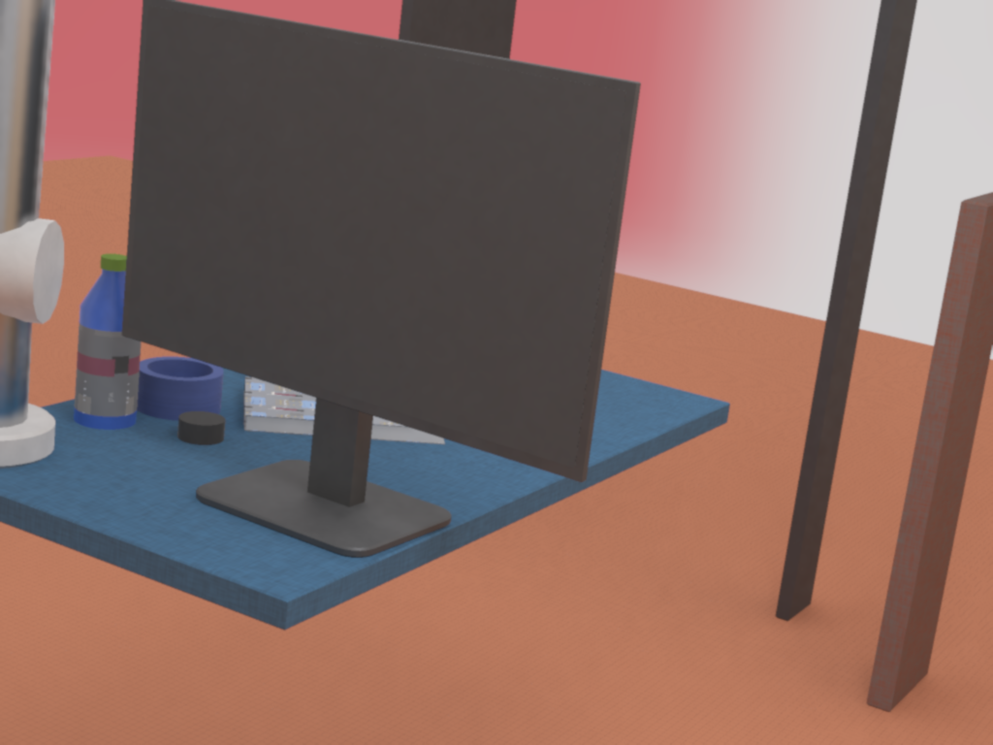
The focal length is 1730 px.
1. What distance is the cap at (x=201, y=428) from the camera at? Round it. Write numbers in words.
One hundred eighty-nine centimetres
2. What's the extra depth of the point at (x=677, y=526) beyond the point at (x=257, y=559)? Round it. Write numbers in words.
Two hundred forty-eight centimetres
3. Range to the monitor at (x=375, y=248)? Round it. Write numbers in words.
One hundred sixty-five centimetres
4. Please give distance of the monitor at (x=375, y=248) from the bottle at (x=106, y=354). Round it. Write numbers in words.
Forty centimetres
5. The cap at (x=201, y=428) to the point at (x=323, y=430), how far? Round it. Write numbers in words.
Twenty-two centimetres
6. What distance separates the bottle at (x=106, y=354) from the camera? Round it. Write numbers in words.
One hundred eighty-nine centimetres
